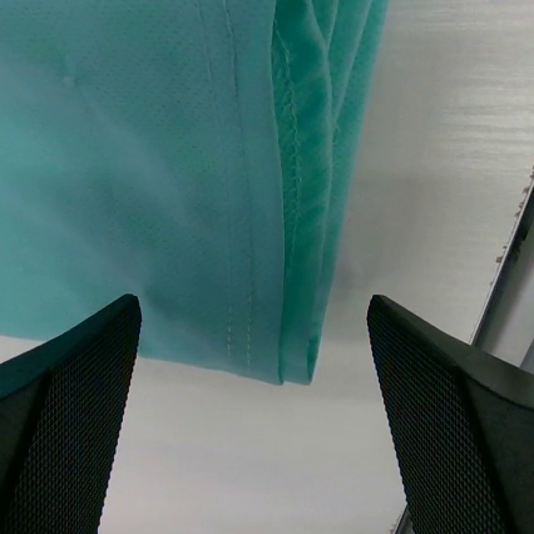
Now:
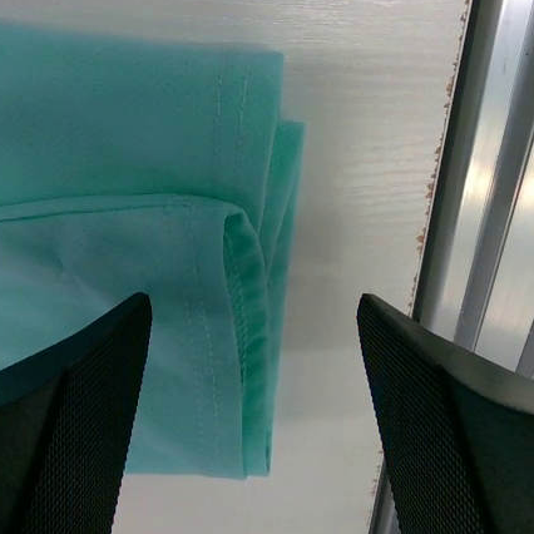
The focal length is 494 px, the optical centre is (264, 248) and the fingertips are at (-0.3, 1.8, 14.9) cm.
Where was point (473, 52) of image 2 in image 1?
out of view
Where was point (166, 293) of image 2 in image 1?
[195, 122]
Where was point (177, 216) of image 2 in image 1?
out of view
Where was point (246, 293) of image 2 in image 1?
[303, 140]
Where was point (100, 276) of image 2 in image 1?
[114, 91]
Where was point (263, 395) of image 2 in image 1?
[313, 284]
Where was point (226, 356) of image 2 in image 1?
[269, 221]
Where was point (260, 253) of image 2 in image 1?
[326, 77]
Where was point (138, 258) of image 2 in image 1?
[161, 64]
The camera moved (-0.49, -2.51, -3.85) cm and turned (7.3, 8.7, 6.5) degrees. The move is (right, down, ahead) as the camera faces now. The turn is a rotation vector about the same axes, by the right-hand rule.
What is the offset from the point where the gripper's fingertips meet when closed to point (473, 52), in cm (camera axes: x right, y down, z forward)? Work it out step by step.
In image 1: out of view, so can't triangulate
Depth ≈ 13.1 cm
Right of the camera = (x − centre x) × depth ÷ focal length = (473 − 264) × 13.1 ÷ 494 = 5.5 cm
Down from the camera = (y − centre y) × depth ÷ focal length = (52 − 248) × 13.1 ÷ 494 = -5.2 cm
From the fingertips = (right, down, depth) − fingertips = (5.5, -5.2, 13.1) − (-0.3, 1.8, 14.9) = (5.8, -7.0, -1.8) cm
Would closing now pinch that exact spot? no
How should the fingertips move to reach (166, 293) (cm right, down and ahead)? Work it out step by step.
In image 1: (195, 122)
Lens distortion: small
Corrected for the turn = (195, 122) rotated by (-7.3, -8.7, -6.5) degrees = (108, 197)
Shift in y = 197 − 293 = -96 px
Pixels from centre = 197 − 248 = -51 px
Depth = (focal length × move down − pixels from centre × move ahead) ÷ shift = (494 × (-2.51) − (-51) × (-3.85)) ÷ (-96) = (-1239.94 − 196.35) ÷ (-96) = -1436.29 ÷ (-96) = 15.0 cm
Right of the camera = (x − centre x) × depth ÷ focal length = (166 − 264) × 15.0 ÷ 494 = -3.0 cm
Down from the camera = (y − centre y) × depth ÷ focal length = (293 − 248) × 15.0 ÷ 494 = 1.4 cm
From the fingertips = (right, down, depth) − fingertips = (-3.0, 1.4, 15.0) − (-0.3, 1.8, 14.9) = (-2.7, -0.4, 0.1) cm
Would closing now pinch that exact spot? maybe
